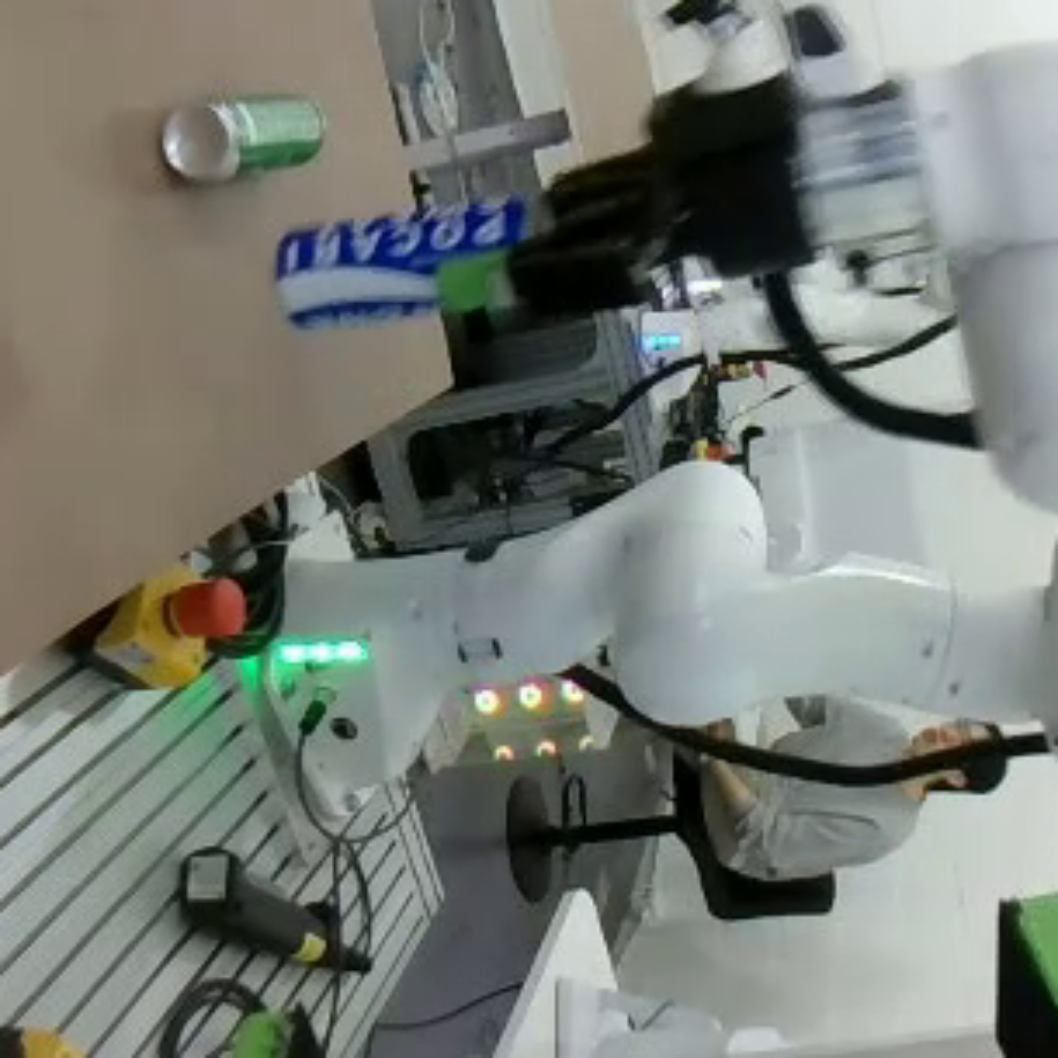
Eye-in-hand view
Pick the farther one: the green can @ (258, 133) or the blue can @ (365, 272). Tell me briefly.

The green can lies farther out.

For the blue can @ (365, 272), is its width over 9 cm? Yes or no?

No

